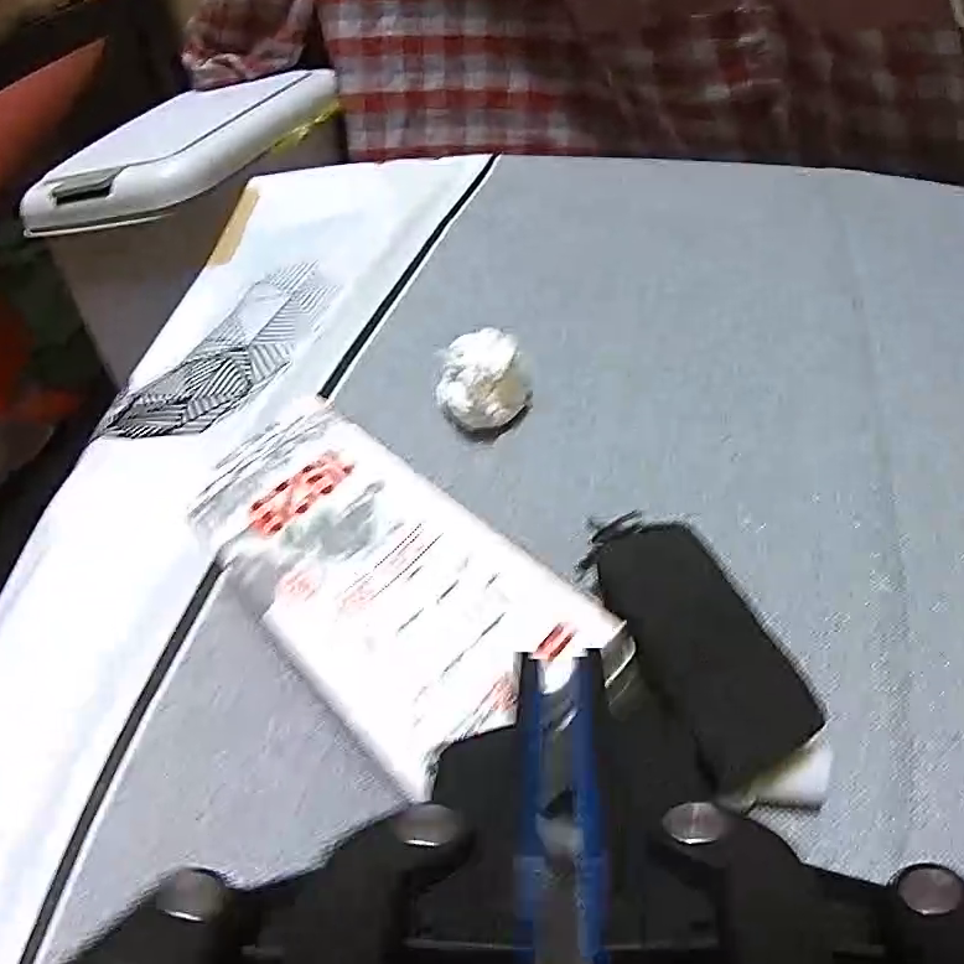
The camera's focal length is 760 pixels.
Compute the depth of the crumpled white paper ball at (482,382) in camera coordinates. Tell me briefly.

The crumpled white paper ball at (482,382) is at a depth of 23 centimetres.

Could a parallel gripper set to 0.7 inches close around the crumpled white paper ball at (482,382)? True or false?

False

